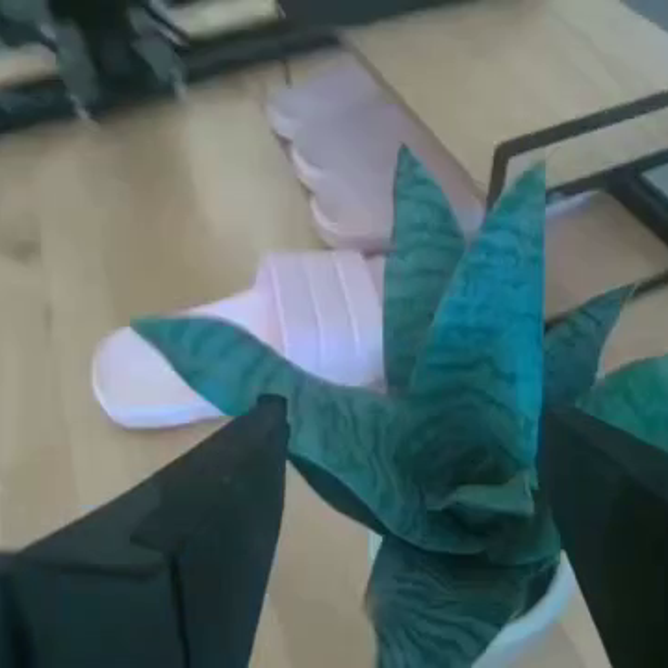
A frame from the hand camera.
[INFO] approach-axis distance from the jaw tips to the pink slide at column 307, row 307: 31.1 cm
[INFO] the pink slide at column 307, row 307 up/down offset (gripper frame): 7.9 cm down
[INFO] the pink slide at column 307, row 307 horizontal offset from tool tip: 5.2 cm left
